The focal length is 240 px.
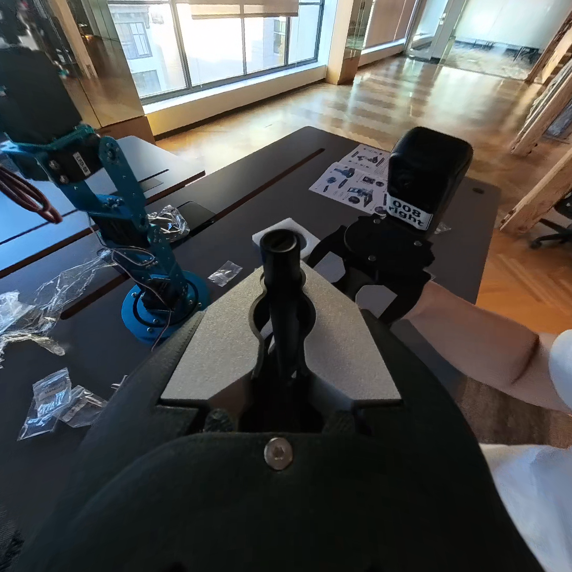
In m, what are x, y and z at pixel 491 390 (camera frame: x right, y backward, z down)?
(1.204, -1.404, 0.609)

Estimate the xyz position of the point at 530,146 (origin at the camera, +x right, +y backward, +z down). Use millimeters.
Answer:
(3519, -3451, -2007)

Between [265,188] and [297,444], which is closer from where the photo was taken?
[297,444]

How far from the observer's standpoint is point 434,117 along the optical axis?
4.42 metres

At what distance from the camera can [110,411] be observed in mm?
62

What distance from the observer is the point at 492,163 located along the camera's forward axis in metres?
3.36

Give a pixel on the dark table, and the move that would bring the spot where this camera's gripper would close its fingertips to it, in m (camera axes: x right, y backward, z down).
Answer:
(247, 192), offset (-0.108, -0.530, -0.253)

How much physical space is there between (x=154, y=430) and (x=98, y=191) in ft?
5.54

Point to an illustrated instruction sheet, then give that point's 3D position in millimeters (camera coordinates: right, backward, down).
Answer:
(349,182), at (196, -735, -316)

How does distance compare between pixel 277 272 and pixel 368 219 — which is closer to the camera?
pixel 277 272

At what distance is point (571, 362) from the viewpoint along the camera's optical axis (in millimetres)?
259

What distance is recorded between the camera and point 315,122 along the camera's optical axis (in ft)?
12.96

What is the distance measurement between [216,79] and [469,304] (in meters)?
4.89

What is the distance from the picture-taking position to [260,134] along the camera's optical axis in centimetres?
353.1

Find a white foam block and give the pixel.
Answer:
(311,239)

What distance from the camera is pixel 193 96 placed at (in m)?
3.39

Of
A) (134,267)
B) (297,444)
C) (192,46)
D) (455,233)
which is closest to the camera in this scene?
(297,444)

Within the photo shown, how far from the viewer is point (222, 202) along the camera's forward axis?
2.106ft

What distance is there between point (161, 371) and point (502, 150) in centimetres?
533.9

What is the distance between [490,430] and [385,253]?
65.44 inches

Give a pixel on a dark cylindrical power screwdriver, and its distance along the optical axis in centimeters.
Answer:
(278, 256), 9.3 centimeters
